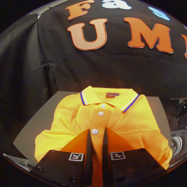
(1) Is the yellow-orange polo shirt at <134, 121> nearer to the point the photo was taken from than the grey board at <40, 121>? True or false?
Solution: true
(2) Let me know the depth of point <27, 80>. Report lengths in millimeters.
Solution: 554 millimeters
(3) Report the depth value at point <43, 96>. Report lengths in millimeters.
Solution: 700 millimeters
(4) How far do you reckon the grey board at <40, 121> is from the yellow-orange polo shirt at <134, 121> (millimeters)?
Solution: 257 millimeters
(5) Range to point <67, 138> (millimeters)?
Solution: 129 millimeters
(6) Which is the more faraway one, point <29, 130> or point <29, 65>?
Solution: point <29, 65>
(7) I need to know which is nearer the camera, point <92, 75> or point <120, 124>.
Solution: point <120, 124>
